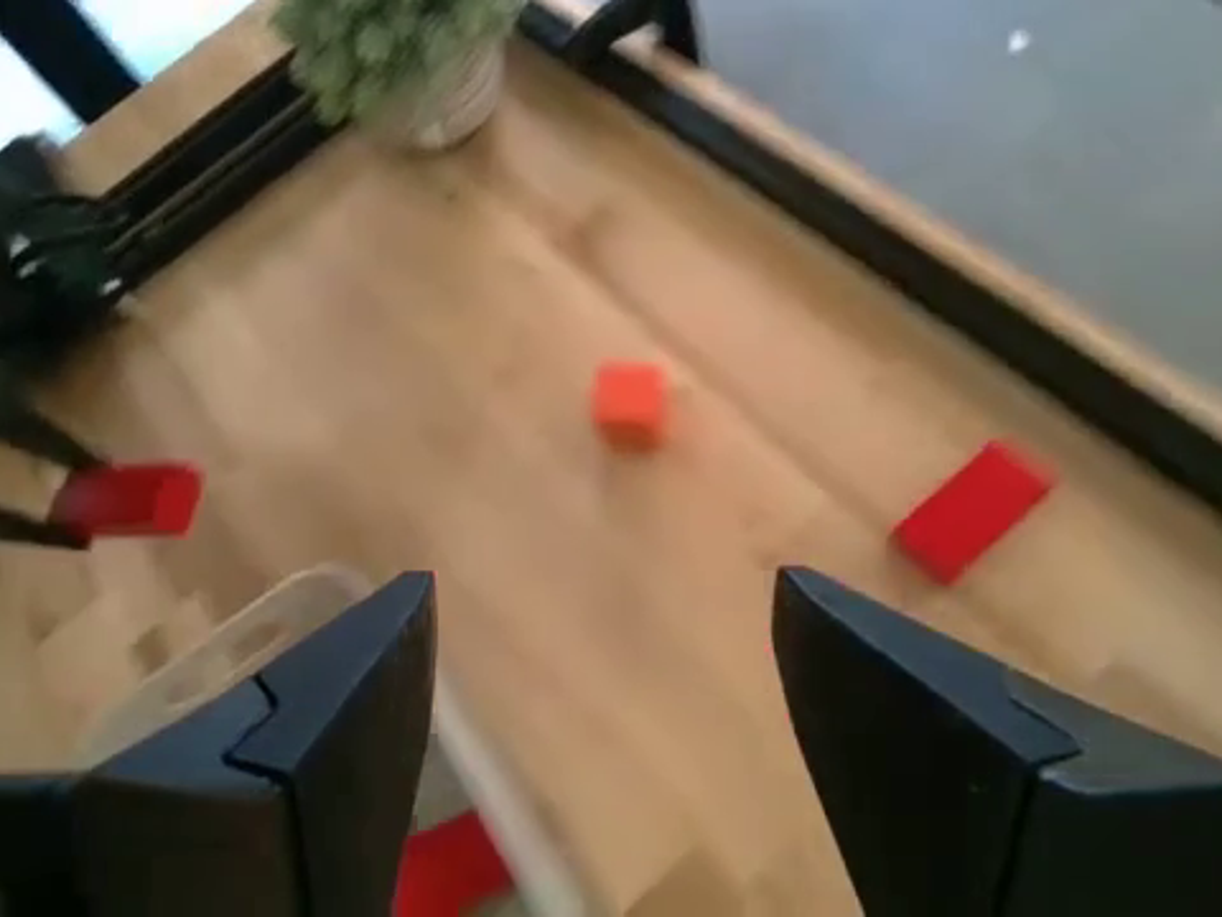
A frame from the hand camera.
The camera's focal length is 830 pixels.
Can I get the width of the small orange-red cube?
0.03 m
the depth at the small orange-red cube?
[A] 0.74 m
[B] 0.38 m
B
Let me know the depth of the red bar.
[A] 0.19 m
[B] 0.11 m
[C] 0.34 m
C
